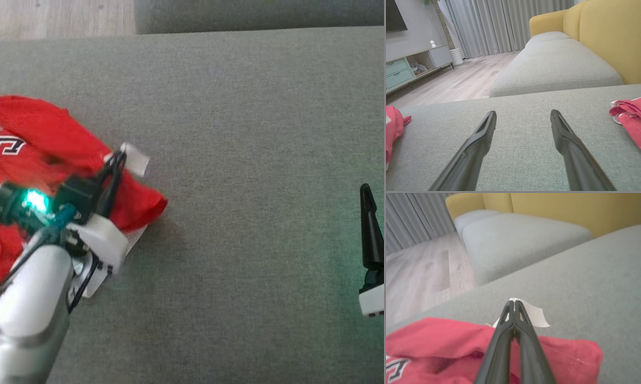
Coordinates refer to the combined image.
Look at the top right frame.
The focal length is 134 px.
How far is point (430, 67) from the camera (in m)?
2.367
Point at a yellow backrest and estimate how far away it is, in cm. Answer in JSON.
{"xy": [633, 36], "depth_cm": 48.0}
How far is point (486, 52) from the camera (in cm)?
355.9
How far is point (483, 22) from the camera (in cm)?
321.2
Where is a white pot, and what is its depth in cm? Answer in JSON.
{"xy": [457, 56], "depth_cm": 297.3}
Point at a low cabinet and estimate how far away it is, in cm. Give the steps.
Position in the image: (388, 71)
Opposite edges: (391, 60), (400, 87)
Size in pixels = sqrt((400 - 391)**2 + (87 - 60)**2) = 28 px
Actual size ~ 36.4 cm
Depth = focal length * actual size / size in pixels = 134 * 36.4 / 28 = 174.2 cm
